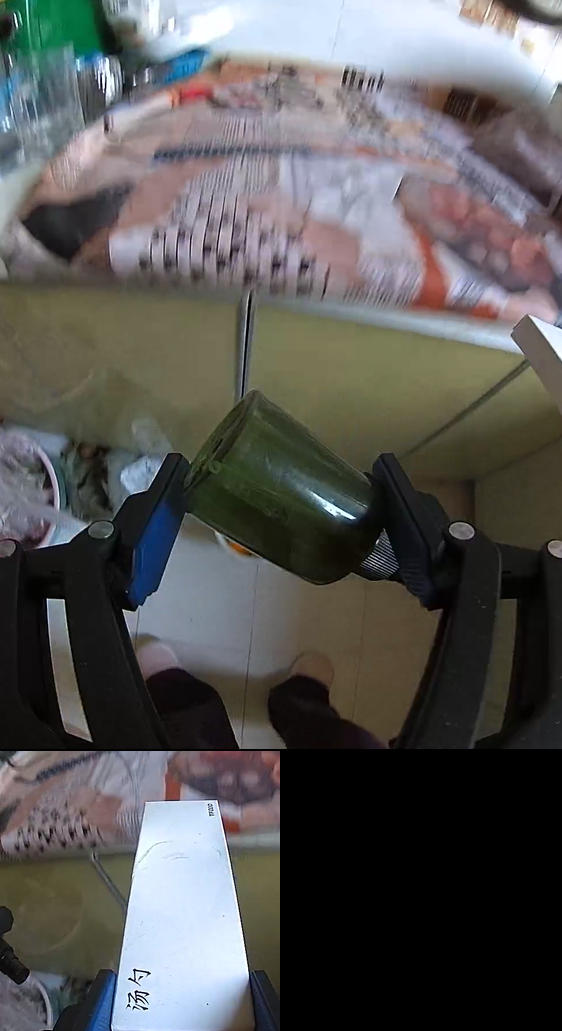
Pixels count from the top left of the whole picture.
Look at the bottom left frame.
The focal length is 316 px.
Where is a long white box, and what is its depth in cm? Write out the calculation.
Pixel: (185, 931)
Opposite edges: (125, 926), (242, 926)
Span in the image = 242 - 125 = 117 px
Real span ≈ 4.9 cm
Depth = focal length × real span / span in the image = 316 × 4.9 / 117 = 13.2 cm
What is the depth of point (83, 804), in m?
0.338
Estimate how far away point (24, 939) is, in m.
0.746
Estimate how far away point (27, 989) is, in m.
0.907
